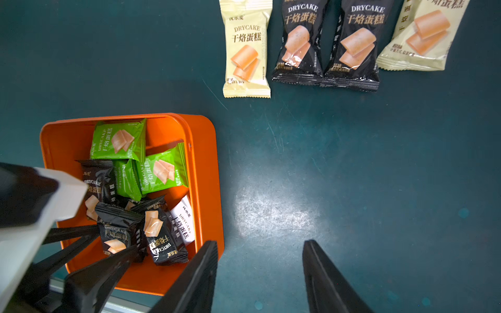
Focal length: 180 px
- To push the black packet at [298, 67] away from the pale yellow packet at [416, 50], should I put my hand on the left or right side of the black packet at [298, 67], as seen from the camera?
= right
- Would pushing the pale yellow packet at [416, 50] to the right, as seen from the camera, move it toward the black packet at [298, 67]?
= no
